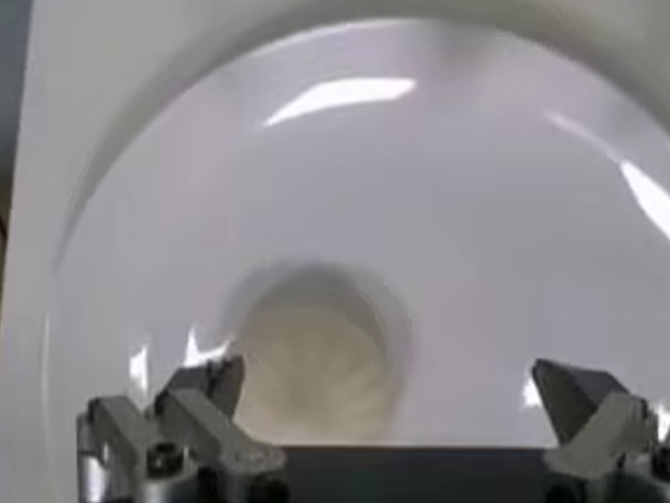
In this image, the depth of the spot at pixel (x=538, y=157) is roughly 33 centimetres.
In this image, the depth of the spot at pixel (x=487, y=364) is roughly 35 centimetres.
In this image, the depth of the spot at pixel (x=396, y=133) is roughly 34 centimetres.
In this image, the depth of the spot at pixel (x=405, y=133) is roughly 33 centimetres.
